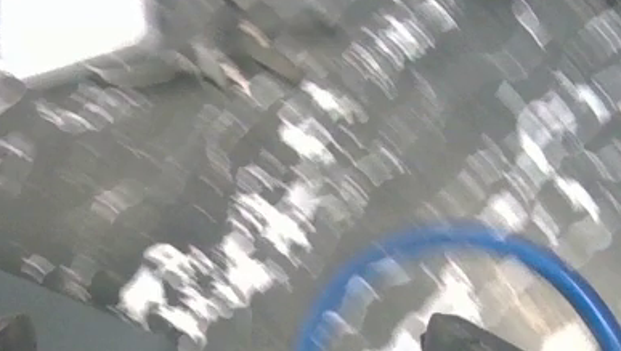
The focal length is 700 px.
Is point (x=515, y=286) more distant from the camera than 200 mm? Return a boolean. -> True
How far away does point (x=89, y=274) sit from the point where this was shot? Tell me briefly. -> The camera sees point (x=89, y=274) at a depth of 438 mm.
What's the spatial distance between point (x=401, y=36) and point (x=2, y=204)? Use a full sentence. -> A string stretched from point (x=401, y=36) to point (x=2, y=204) would measure 292 mm.
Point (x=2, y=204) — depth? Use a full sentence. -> From the look of it, point (x=2, y=204) is 472 mm from the camera.
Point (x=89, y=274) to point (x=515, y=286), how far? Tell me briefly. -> The distance separating point (x=89, y=274) and point (x=515, y=286) is roughly 259 mm.
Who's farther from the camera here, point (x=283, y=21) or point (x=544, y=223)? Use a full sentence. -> Between point (x=544, y=223) and point (x=283, y=21), the one that lies farther from the camera is point (x=283, y=21).
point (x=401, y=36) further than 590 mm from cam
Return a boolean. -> False
